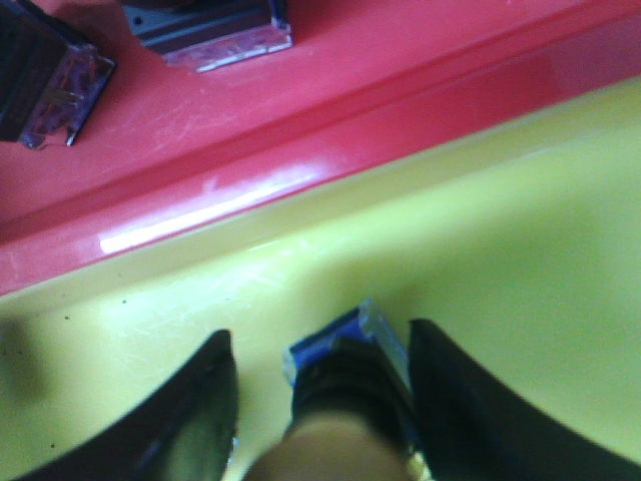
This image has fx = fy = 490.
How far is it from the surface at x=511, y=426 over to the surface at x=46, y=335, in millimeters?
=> Somewhere around 166 millimeters.
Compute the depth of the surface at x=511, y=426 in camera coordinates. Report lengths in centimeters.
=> Depth: 7.2 centimeters.
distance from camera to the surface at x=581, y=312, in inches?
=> About 5.9 inches.
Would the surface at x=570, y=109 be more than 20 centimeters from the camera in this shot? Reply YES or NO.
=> NO.
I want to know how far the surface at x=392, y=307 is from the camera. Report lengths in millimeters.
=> 160 millimeters or so.
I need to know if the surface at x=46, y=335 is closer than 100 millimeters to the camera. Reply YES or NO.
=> NO.
